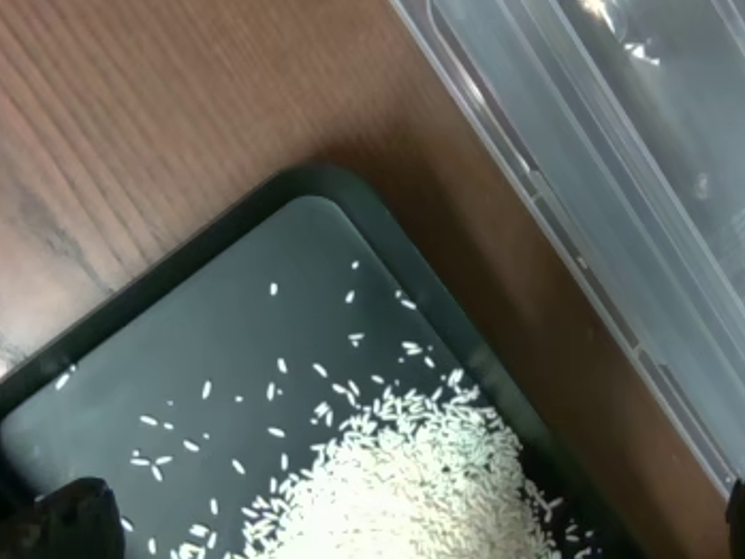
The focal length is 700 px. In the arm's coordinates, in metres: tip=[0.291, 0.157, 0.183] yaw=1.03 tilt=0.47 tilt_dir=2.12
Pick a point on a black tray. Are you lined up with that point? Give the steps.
Black tray: at (199, 327)
Spot straight below the gripper: (310, 332)
Gap right in the image: about -0.044 m
Gap up in the image: about 0.003 m
Image right, in the arm's axes = (cos(yaw), sin(yaw)) = (cos(1.03), sin(1.03)) = (0.515, 0.857)
Image up, in the arm's axes = (-sin(yaw), cos(yaw)) = (-0.857, 0.515)
Move = gap right * image right + gap up * image up = -0.044 * (0.515, 0.857) + 0.003 * (-0.857, 0.515) = (-0.025, -0.036) m
New position = tip + move = (0.291, 0.157) + (-0.025, -0.036) = (0.266, 0.121) m
Length of the move = sqrt((-0.025)^2 + (-0.036)^2) = 0.044 m
Lined up (within 0.02 m)? 0.044 >= 0.02, so no
